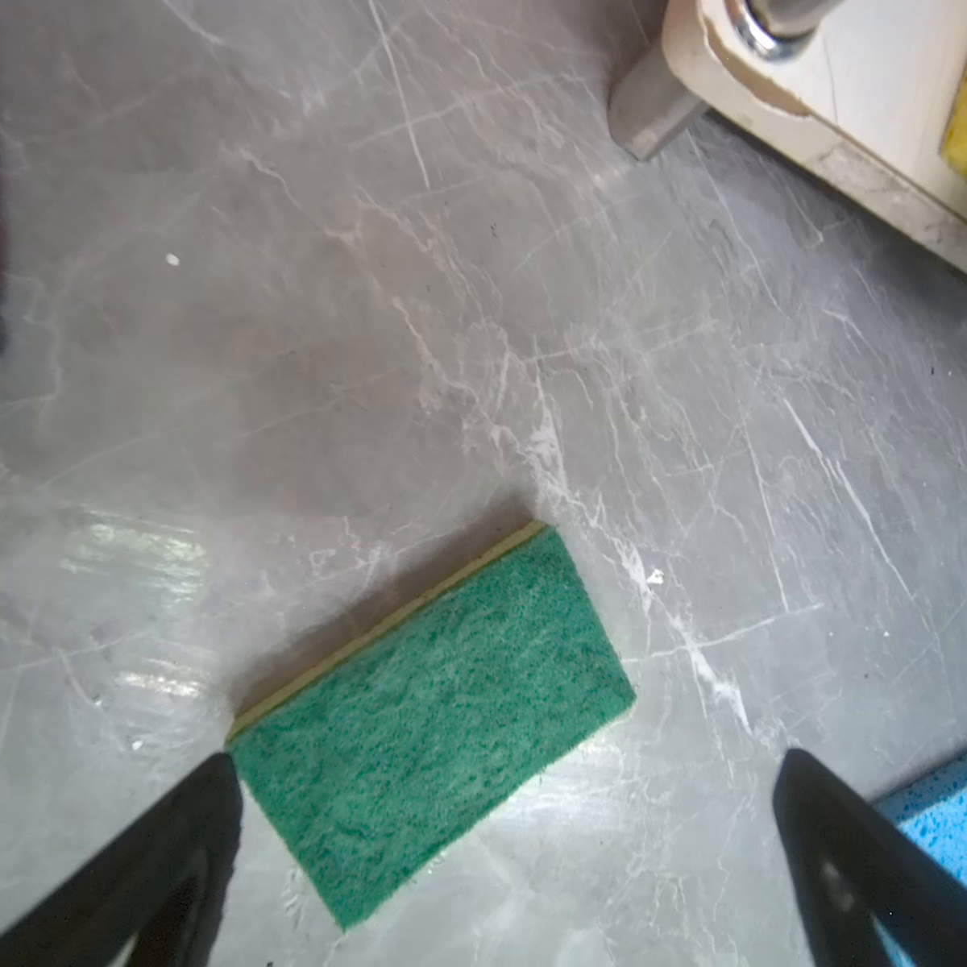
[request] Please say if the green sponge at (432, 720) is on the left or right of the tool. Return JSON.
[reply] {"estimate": "left"}
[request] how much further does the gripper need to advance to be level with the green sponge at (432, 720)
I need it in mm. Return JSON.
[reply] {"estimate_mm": 56}
